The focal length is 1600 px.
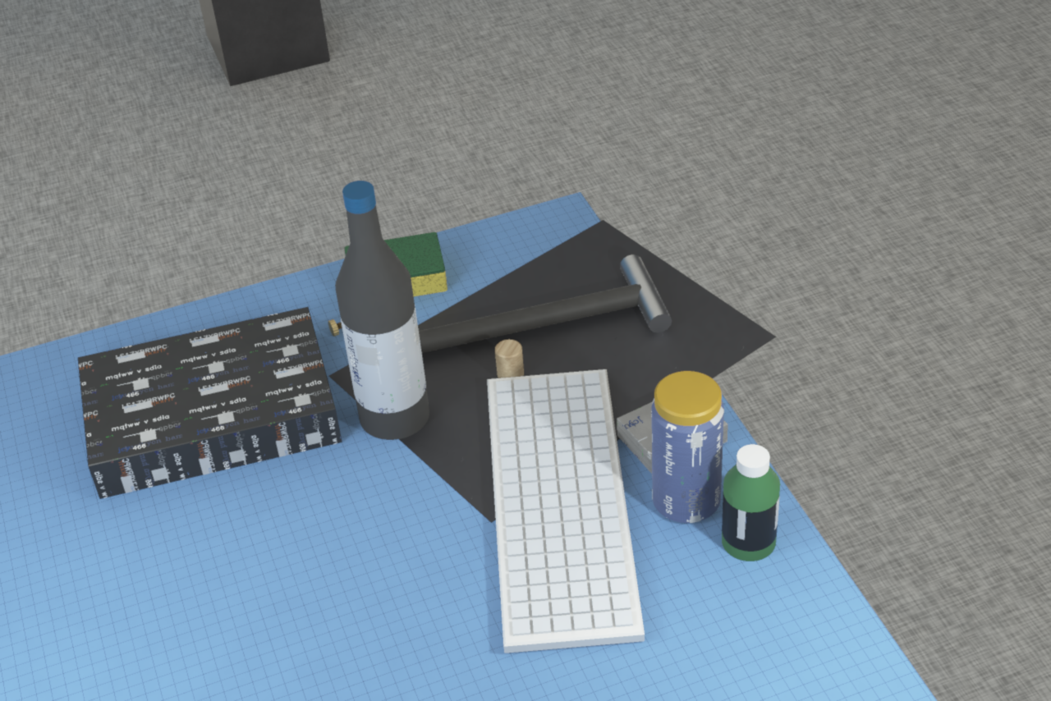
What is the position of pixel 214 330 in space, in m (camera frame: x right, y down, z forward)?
(-0.342, -0.022, 1.763)

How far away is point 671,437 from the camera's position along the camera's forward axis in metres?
1.503

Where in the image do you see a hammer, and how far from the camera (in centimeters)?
(559, 312), 179.6 centimeters

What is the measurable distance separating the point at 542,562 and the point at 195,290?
1635mm

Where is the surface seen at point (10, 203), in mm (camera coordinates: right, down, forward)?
(-1046, -299, 3250)

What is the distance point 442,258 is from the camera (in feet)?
6.093

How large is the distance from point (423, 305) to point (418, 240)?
0.085 m

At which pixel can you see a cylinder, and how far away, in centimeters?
(509, 359), 172.1 centimeters

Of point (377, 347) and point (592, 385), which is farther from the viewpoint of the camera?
point (592, 385)

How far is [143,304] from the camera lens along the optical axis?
2.988 metres

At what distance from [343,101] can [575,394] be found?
1.897m

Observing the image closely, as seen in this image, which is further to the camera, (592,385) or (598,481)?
(592,385)

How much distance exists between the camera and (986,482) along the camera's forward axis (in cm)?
254.1

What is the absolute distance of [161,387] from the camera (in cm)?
170.1

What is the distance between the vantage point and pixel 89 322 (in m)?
2.960

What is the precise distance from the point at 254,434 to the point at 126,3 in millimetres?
2441

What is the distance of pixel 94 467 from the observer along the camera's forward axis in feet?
5.329

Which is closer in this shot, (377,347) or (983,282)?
(377,347)

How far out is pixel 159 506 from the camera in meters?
1.644
